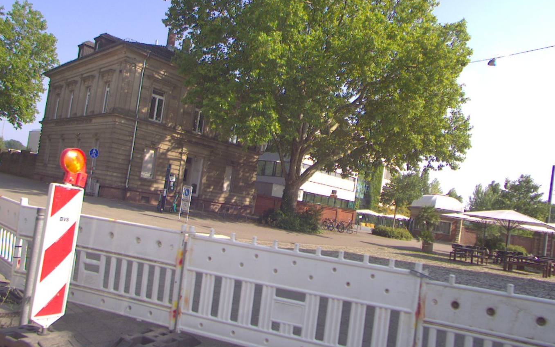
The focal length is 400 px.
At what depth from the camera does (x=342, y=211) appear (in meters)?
42.2

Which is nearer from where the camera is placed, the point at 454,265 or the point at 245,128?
the point at 454,265

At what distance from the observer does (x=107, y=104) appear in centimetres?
2776

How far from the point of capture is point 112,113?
26670 mm

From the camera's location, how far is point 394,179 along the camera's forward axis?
3849 cm

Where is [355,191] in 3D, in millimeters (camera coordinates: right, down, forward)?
(13698, 3100, 71262)

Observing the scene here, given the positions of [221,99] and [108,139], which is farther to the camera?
[108,139]

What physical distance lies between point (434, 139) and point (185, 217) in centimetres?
1581

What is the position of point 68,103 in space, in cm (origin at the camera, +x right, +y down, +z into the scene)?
(-1737, -555, 3346)

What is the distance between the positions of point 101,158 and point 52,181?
9112 millimetres

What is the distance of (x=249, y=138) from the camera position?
2073 cm

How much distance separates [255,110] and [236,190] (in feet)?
45.0

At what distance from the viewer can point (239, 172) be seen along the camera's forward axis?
33.8m

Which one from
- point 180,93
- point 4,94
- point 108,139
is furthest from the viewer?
point 4,94

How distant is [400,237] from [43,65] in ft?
124

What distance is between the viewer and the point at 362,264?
12.9 meters

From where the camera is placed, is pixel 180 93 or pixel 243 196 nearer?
pixel 180 93

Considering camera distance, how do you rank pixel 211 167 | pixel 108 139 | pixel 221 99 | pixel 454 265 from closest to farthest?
pixel 454 265, pixel 221 99, pixel 108 139, pixel 211 167

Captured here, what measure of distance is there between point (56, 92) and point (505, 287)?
3698 centimetres

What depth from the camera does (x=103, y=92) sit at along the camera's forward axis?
2866 centimetres

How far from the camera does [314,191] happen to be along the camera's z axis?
208 ft

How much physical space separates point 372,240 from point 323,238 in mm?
7302

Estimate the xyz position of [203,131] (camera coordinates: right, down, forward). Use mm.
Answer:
(-5789, -3086, 31351)
